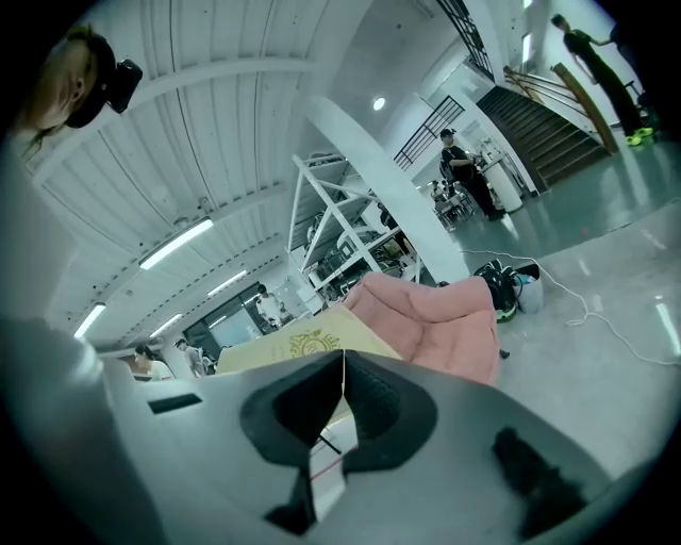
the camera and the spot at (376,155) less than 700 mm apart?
no

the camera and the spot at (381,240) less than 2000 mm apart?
yes

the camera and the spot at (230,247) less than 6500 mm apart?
yes

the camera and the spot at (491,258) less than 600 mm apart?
no

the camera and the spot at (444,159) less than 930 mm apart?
no

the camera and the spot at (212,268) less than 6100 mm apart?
yes

